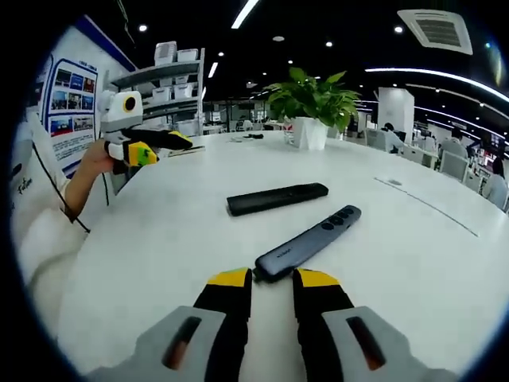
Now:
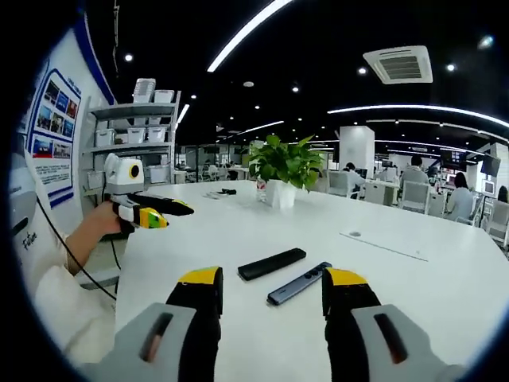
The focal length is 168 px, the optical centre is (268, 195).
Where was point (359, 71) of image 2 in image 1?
[396, 29]
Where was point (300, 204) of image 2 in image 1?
[333, 149]
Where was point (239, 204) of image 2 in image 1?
[263, 145]
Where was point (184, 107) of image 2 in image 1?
[212, 66]
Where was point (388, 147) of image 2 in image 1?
[428, 117]
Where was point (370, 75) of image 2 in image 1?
[407, 34]
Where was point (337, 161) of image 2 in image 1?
[375, 121]
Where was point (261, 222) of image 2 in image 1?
[282, 159]
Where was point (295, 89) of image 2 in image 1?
[329, 44]
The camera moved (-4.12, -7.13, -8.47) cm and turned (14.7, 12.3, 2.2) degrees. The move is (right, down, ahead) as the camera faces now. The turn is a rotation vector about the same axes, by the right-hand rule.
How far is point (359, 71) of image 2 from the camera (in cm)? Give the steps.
In image 1: (396, 29)
Lens distortion: too large to triangulate
Depth: about 210.4 cm
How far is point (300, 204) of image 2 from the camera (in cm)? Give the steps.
In image 1: (333, 149)
Lens distortion: too large to triangulate
Depth: about 87.3 cm
